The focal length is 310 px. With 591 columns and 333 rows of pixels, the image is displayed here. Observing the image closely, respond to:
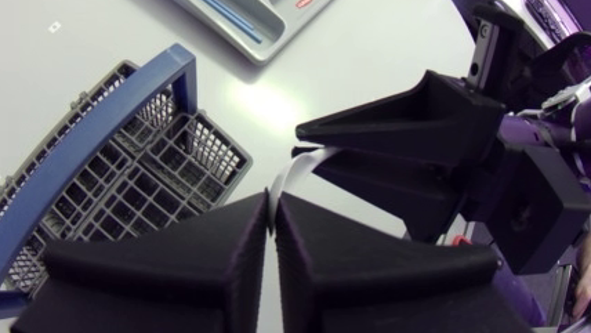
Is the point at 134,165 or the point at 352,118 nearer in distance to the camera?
the point at 352,118

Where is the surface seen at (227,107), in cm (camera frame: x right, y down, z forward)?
(-8.7, -7.5, 38.8)

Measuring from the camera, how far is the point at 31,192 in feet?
0.35

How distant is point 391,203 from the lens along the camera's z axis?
0.488 ft

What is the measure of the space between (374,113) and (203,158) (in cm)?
16.5

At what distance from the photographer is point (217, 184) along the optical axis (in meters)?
0.24

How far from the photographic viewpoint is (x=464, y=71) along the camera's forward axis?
1.980 feet

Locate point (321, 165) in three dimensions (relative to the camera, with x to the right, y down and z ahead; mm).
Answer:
(12, 0, 141)

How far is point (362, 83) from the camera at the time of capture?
1.572ft

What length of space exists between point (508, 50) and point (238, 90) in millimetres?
335

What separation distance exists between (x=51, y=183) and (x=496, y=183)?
216mm

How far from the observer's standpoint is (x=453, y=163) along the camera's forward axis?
13.4 centimetres

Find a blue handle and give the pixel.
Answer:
[33,212]

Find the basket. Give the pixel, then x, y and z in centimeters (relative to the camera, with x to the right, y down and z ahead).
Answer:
[105, 189], at (-14.1, 2.2, 20.4)

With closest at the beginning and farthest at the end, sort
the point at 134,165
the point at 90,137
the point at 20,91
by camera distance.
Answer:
1. the point at 90,137
2. the point at 134,165
3. the point at 20,91

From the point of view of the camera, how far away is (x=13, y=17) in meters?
0.29

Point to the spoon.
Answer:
(281, 180)

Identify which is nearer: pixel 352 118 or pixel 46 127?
pixel 352 118

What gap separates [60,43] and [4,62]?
0.317 feet

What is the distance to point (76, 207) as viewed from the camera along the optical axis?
193 mm
